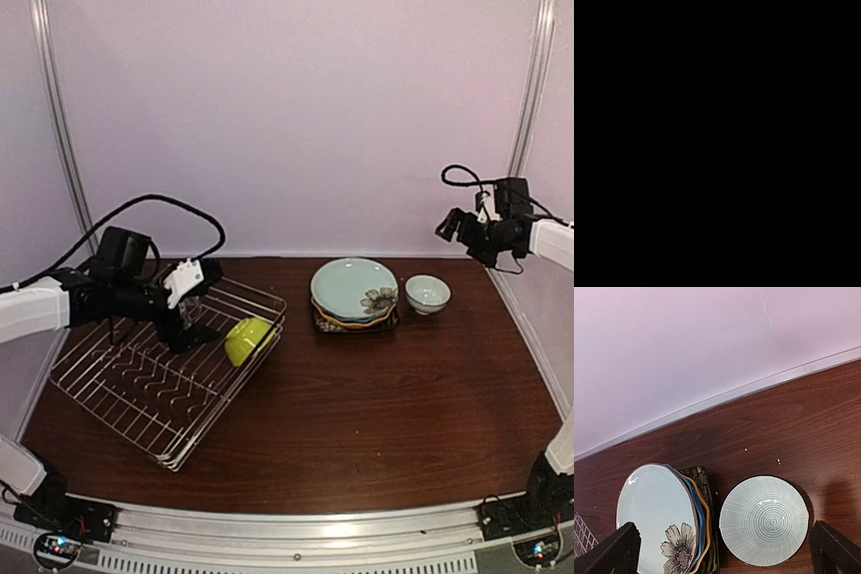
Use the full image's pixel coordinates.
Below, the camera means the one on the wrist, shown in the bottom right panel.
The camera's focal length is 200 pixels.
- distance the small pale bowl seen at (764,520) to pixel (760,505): 22 millimetres
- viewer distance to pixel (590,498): 521 millimetres
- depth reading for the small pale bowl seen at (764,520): 238 millimetres
